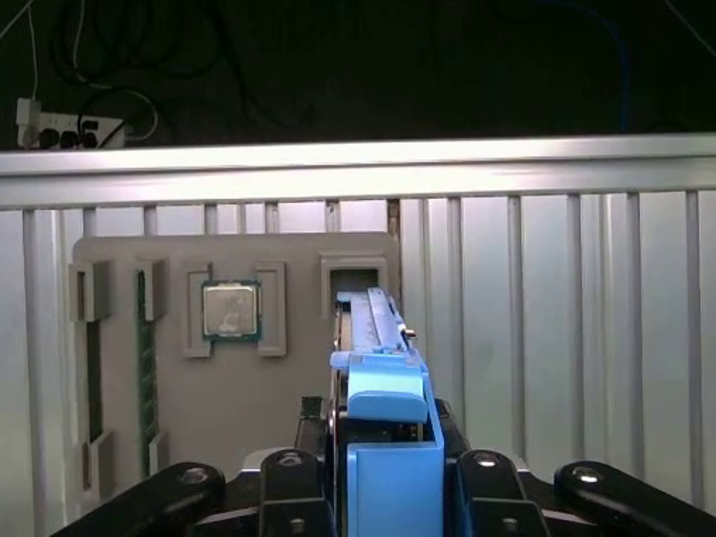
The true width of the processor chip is 3.4 centimeters.
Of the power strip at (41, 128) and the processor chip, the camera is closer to the processor chip.
